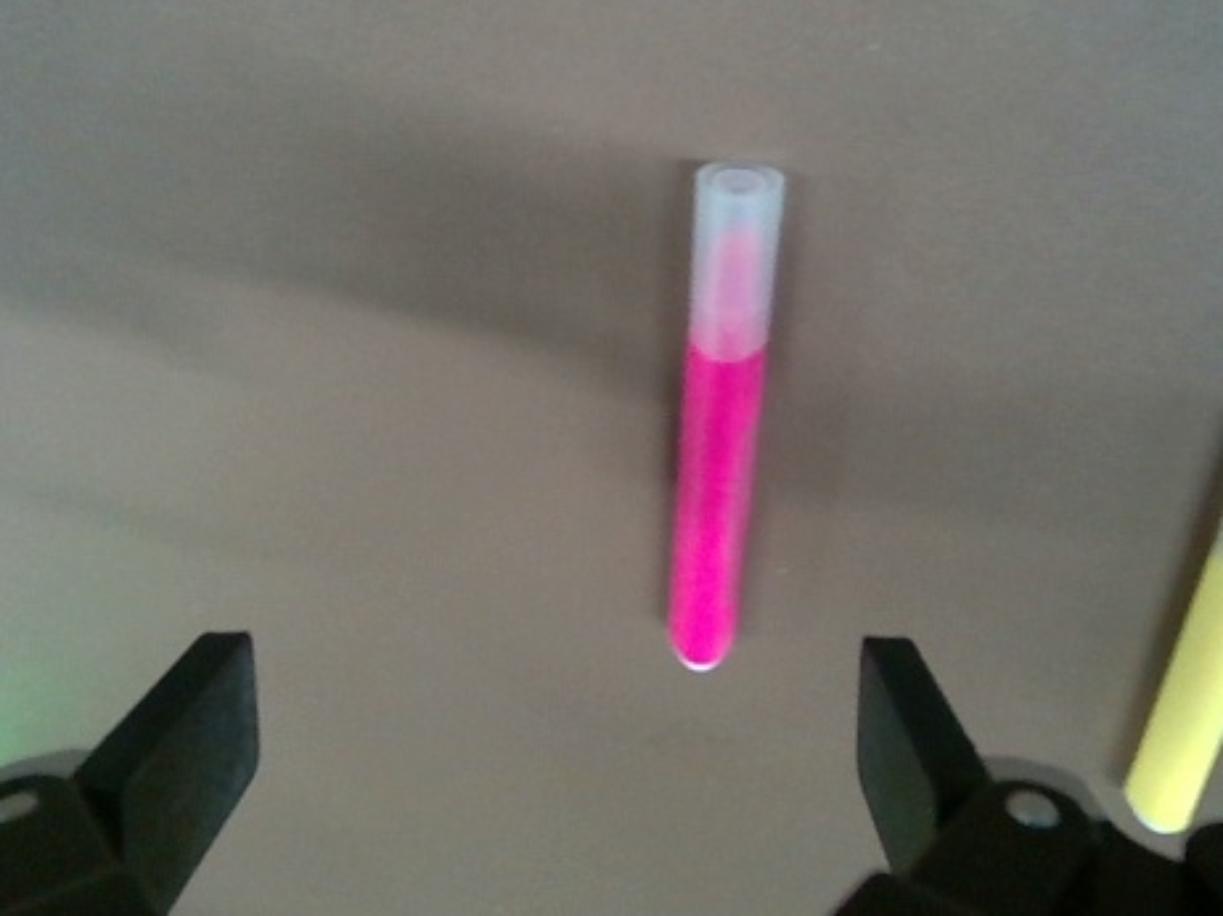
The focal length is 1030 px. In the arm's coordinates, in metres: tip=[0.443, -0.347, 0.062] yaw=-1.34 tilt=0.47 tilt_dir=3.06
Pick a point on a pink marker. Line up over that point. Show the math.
Pink marker: pixel (739, 197)
Going straight down, the gripper lands at: (621, 435)
Offset right in the picture ≈ 0.023 m
Offset up in the picture ≈ 0.061 m
Picture right, in the arm's axes = (cos(yaw), sin(yaw)) = (cos(-1.34), sin(-1.34)) = (0.229, -0.973)
Picture up, in the arm's axes = (-sin(yaw), cos(yaw)) = (0.973, 0.229)
Move = offset right · picture right + offset up · picture up = 0.023 · (0.229, -0.973) + 0.061 · (0.973, 0.229) = (0.065, -0.008) m
New position = tip + move = (0.443, -0.347) + (0.065, -0.008) = (0.508, -0.355) m
Distance to move = √(0.065² + (-0.008)²) = 0.065 m
Already lined up (within 0.02 m)? 0.065 ≥ 0.02, so no
